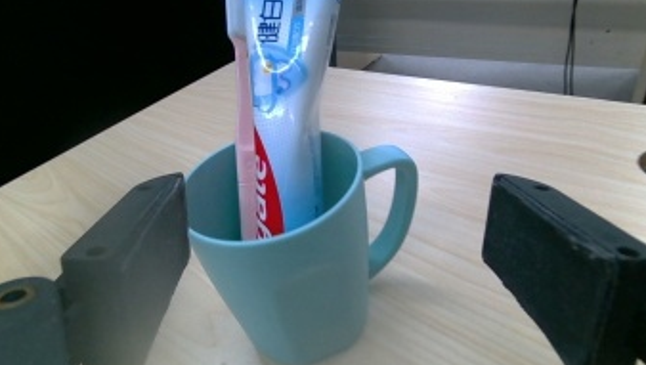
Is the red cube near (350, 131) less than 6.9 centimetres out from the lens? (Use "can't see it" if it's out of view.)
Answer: can't see it
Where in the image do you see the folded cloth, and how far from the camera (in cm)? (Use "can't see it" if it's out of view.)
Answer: can't see it
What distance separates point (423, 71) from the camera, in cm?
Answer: Around 150.9 centimetres
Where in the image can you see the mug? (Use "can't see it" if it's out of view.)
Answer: (297, 274)
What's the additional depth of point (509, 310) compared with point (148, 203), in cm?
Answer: Around 14.8 centimetres
